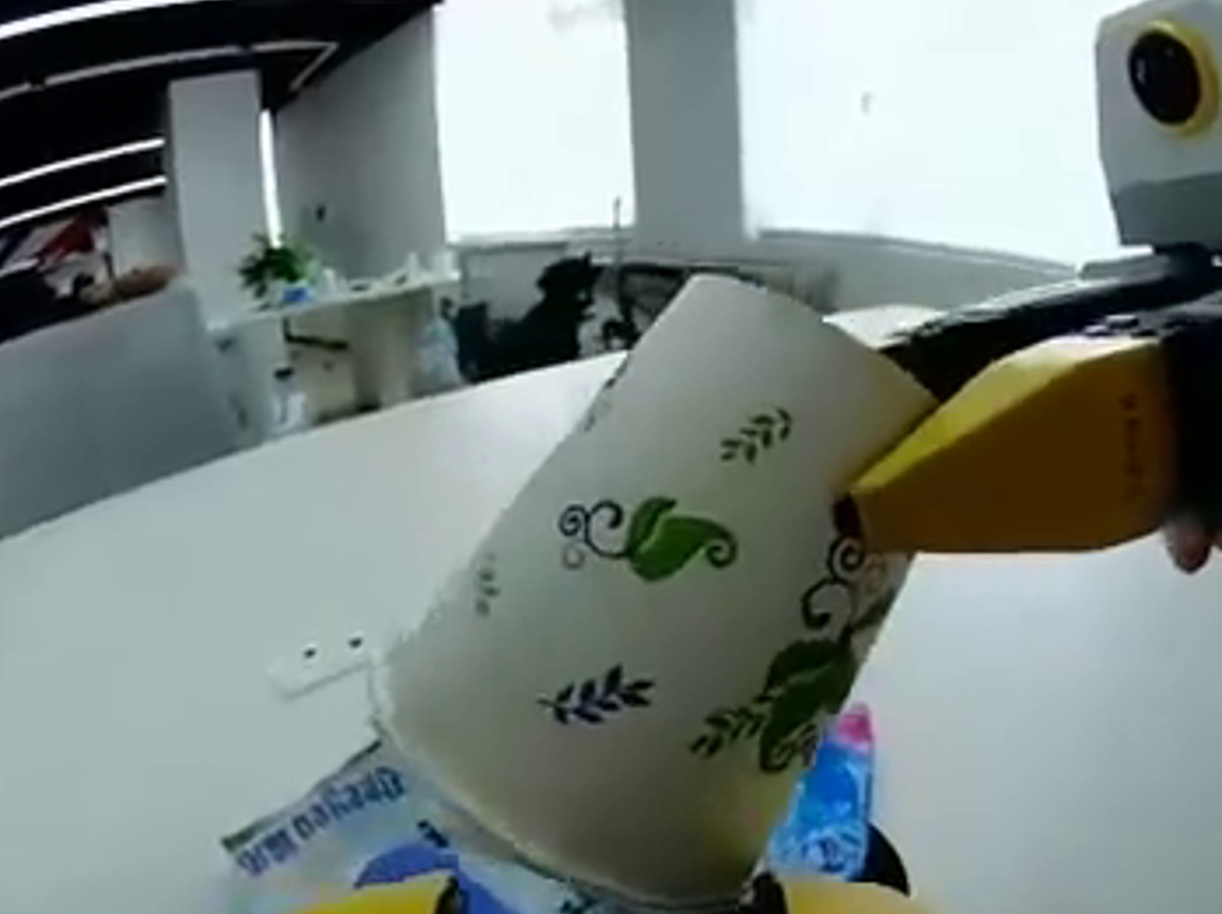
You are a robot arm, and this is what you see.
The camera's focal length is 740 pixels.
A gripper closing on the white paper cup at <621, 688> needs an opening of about 2 inches.
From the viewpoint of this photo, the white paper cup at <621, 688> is 4 inches away.
